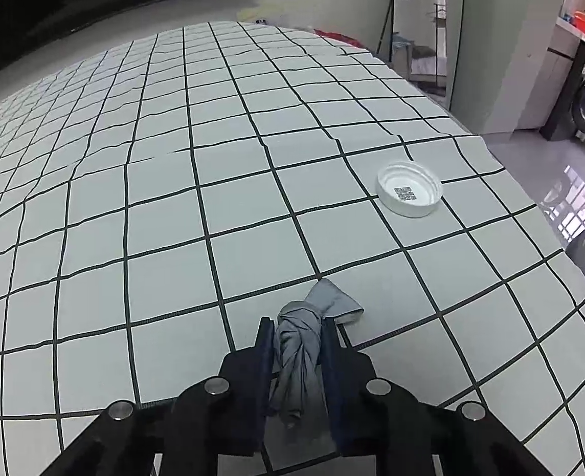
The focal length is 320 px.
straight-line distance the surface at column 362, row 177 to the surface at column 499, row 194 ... 10.1 centimeters.
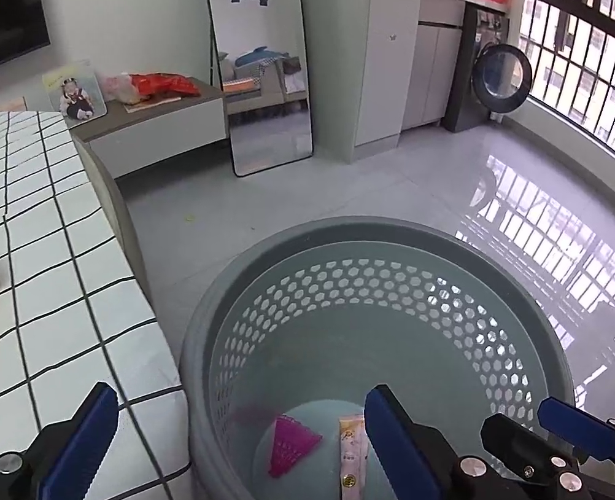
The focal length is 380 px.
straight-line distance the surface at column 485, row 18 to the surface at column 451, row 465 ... 240.3 centimeters.
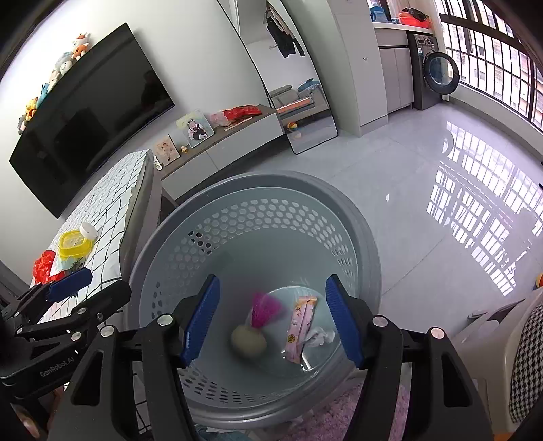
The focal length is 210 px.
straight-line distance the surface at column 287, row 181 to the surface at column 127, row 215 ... 23.7 centimeters.
